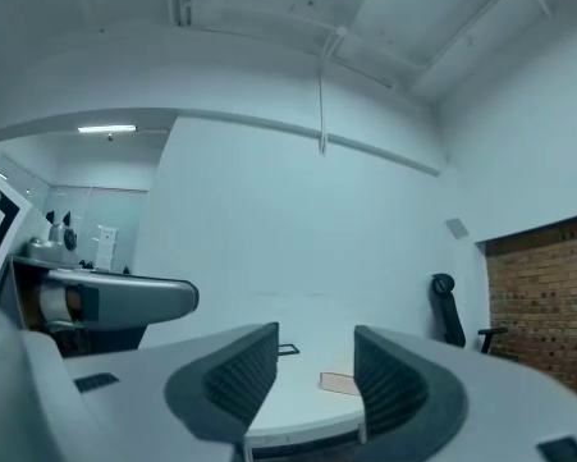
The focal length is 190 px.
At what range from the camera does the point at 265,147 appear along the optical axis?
3.965 ft

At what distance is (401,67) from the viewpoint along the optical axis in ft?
4.988

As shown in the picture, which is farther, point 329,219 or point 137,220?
point 137,220

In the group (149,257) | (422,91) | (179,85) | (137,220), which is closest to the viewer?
(149,257)

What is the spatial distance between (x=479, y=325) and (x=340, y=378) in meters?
1.619

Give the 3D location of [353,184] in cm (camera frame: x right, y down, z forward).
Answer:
(45.5, -32.7, 128.3)

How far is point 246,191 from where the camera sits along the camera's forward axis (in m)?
1.114

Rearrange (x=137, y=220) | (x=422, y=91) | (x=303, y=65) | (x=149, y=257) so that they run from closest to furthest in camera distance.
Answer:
(x=149, y=257)
(x=303, y=65)
(x=422, y=91)
(x=137, y=220)

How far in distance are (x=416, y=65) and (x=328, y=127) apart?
134.5 centimetres

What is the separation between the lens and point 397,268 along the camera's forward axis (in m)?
1.197

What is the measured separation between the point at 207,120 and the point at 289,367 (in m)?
1.585

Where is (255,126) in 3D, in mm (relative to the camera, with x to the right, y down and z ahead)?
(-242, -715, 1233)

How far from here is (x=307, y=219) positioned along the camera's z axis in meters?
1.150

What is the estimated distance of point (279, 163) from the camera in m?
1.203

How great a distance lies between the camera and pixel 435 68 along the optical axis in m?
1.280

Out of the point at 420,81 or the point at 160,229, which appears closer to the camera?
the point at 160,229

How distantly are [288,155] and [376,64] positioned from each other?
65.58 inches

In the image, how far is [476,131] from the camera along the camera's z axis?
118.8 centimetres

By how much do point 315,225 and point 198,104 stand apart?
1.120 m

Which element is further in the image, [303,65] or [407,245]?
[303,65]

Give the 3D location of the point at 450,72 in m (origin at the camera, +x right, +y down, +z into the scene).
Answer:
(1.643, -1.707, 1.242)

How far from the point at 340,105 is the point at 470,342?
7.535 ft

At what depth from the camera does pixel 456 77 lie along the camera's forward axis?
126.5cm
